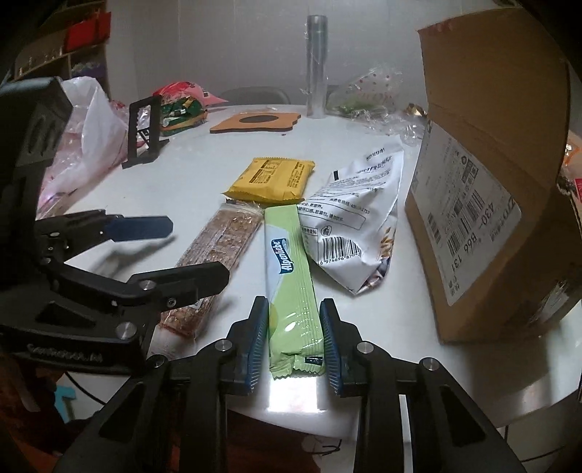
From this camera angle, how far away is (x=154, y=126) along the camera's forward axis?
330 mm

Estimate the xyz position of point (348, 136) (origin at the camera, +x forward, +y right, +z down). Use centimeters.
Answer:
(39.6, 11.5, -22.2)

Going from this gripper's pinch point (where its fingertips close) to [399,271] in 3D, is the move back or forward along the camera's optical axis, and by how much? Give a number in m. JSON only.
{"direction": "forward", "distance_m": 0.026}

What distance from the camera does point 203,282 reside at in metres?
0.109

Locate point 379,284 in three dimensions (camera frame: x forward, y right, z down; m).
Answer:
(0.148, 0.063, 0.026)

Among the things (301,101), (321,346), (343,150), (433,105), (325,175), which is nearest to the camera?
(321,346)

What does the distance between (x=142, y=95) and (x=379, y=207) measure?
1.823 metres

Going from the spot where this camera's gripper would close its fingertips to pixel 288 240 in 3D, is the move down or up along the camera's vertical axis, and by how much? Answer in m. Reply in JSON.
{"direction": "up", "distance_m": 0.042}

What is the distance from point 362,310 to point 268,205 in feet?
0.428

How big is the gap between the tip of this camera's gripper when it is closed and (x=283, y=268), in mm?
27

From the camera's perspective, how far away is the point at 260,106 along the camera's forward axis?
0.695 metres

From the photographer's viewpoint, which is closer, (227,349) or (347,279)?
(227,349)

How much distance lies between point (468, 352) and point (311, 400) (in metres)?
0.109

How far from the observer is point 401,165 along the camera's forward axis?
0.144 m

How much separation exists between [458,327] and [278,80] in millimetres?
1291

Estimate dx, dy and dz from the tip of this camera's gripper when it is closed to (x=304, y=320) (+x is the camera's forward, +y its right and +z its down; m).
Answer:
(-0.016, 0.006, 0.001)

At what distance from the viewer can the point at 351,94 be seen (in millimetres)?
463

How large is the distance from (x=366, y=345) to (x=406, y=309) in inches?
2.84

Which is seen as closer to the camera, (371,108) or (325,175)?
(325,175)

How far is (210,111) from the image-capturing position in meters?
0.679

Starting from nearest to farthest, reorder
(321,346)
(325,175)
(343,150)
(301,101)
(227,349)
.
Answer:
(227,349) < (321,346) < (325,175) < (343,150) < (301,101)

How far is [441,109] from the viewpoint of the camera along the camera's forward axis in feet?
0.374

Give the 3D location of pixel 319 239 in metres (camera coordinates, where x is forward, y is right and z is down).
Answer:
(0.135, 0.018, -0.005)

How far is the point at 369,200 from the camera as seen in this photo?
132 millimetres

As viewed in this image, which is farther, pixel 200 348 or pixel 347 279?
pixel 347 279

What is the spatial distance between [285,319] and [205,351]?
50 mm

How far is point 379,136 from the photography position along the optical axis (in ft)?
1.375
